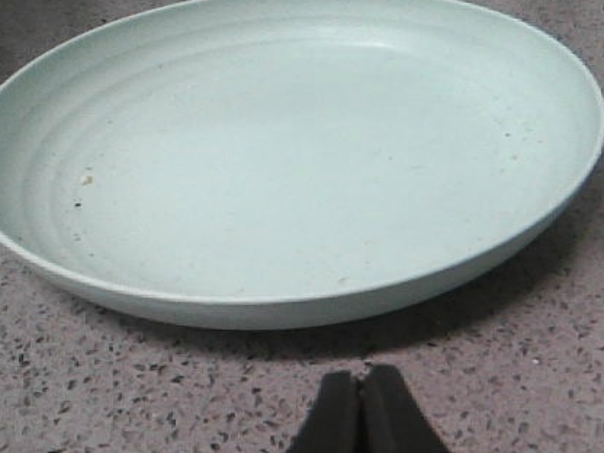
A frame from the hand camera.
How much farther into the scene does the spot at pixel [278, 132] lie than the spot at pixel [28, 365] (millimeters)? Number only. 78
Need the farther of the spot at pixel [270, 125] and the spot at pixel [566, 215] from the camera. spot at pixel [270, 125]
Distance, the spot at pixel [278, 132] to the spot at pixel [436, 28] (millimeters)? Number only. 86
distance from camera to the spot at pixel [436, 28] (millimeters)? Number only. 296
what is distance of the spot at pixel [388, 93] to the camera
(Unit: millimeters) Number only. 284
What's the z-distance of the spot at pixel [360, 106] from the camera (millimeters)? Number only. 278
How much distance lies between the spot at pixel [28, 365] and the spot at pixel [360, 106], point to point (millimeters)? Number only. 152
